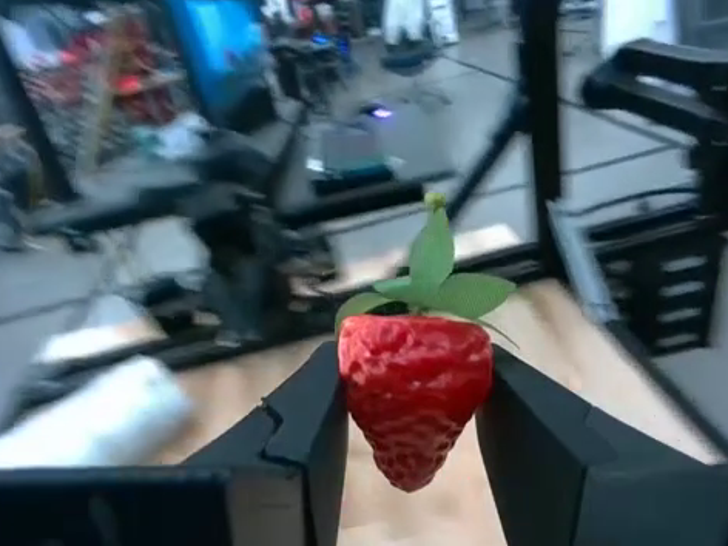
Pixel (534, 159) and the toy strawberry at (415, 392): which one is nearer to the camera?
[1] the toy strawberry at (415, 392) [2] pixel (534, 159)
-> 1
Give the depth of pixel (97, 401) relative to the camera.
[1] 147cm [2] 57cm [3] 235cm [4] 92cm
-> 2
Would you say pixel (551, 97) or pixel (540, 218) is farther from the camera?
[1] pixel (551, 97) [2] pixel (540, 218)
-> 2
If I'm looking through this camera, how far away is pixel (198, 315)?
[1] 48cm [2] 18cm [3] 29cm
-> 1
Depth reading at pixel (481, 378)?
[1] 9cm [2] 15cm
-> 1
